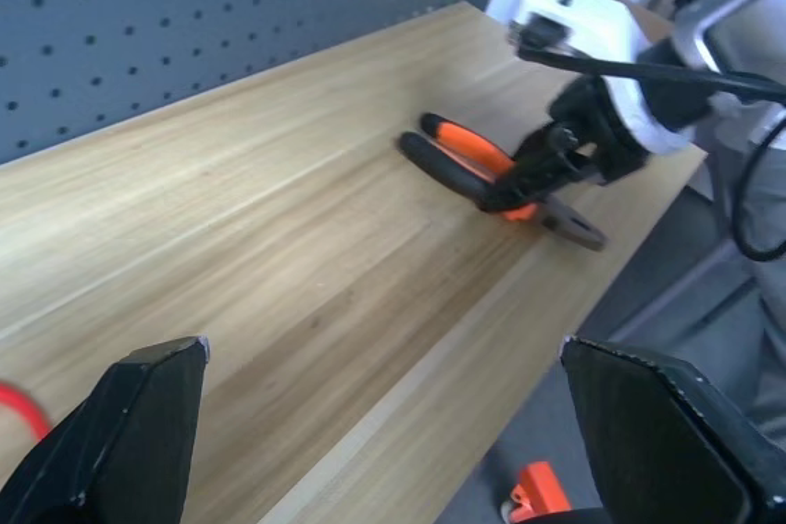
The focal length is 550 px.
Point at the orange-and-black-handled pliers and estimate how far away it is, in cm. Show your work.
Location: (460, 159)
Edge pixels: (420, 133), (601, 248)
Size in the image = √((601 - 420)² + (248 - 133)²) = 214 px
Actual size ≈ 15.6 cm
Depth = focal length × actual size / size in the image = 550 × 15.6 / 214 = 40.1 cm
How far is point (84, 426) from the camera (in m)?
0.07
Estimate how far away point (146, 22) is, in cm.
31.2
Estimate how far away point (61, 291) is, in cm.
26.3
